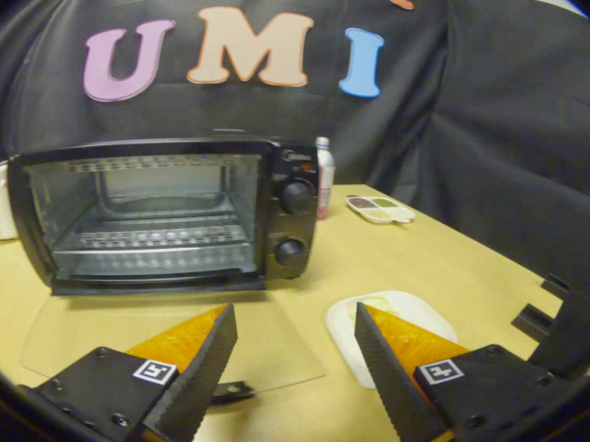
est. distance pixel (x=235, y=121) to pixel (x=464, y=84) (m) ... 0.865
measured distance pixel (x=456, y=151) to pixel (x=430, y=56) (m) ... 0.462
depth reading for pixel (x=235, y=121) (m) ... 0.679
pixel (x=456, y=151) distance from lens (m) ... 0.807
